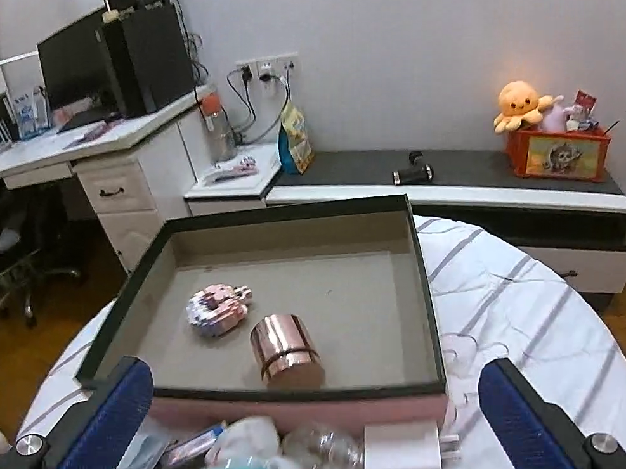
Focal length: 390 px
Q1. Copying the photo's arrangement of the white charger and the pink brick-built model onto a shelf, which side would the white charger occupy, left or right? Answer in JSON.
A1. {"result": "right"}

Q2. Which direction, right or left, must x grow across the image so that the white charger gets a larger x than the pink brick-built model? Answer in JSON.
A2. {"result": "right"}

Q3. First claim: the white charger is nearer the camera than the pink brick-built model. Second claim: the pink brick-built model is nearer the camera than the white charger. Which is false, the second claim or the first claim? Answer in JSON.
A3. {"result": "the second claim"}

